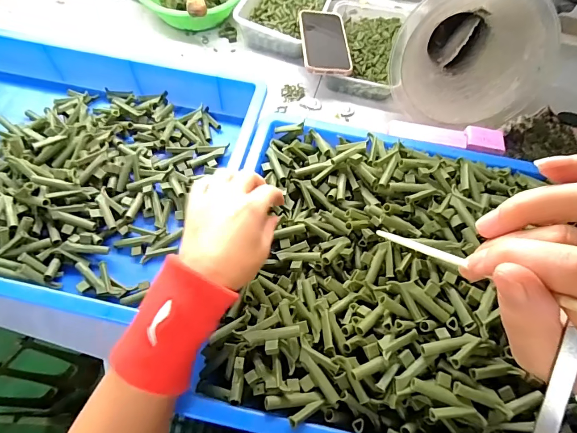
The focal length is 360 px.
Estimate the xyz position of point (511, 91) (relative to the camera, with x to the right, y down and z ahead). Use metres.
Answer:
(0.351, -0.196, 0.550)

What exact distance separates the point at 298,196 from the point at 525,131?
43.8cm

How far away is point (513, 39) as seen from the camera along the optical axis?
528 millimetres

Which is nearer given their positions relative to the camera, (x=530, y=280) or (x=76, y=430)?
(x=530, y=280)

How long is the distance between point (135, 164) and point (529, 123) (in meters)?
0.642

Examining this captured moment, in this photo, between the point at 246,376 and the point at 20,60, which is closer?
the point at 246,376

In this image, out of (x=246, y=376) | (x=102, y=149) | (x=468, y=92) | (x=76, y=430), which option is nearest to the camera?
(x=76, y=430)

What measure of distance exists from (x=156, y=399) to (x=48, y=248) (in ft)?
0.872

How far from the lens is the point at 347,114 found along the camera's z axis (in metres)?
0.615

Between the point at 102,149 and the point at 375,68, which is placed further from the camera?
the point at 375,68

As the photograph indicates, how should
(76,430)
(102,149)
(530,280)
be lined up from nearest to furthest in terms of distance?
(530,280) < (76,430) < (102,149)

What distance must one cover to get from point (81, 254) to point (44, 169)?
0.142m

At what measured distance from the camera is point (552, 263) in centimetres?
13.2

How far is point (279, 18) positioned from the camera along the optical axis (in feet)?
2.242

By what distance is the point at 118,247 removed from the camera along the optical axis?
46.6 cm

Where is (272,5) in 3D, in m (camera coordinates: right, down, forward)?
(-0.031, -0.416, 0.701)

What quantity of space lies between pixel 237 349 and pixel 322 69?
1.460 ft

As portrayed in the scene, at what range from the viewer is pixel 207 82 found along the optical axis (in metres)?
0.562

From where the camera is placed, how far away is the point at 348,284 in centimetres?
40.5

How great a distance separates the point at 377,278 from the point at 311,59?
0.382 metres

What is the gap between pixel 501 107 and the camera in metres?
0.554

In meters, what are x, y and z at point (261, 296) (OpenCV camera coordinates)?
(-0.028, 0.087, 0.389)

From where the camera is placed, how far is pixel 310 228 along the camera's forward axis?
0.449 m
